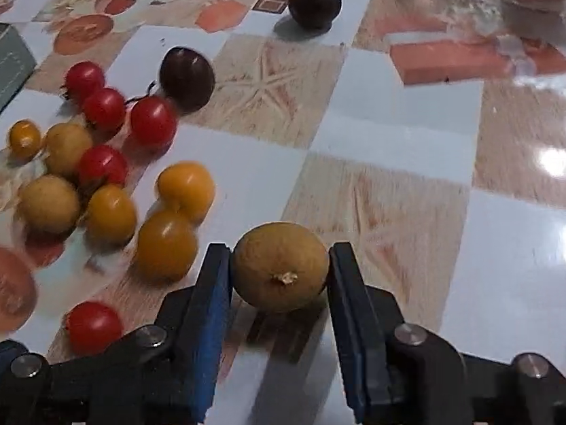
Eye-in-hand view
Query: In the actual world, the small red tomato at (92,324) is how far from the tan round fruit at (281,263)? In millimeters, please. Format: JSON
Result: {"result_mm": 72}
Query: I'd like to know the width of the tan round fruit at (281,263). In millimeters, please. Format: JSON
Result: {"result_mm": 26}
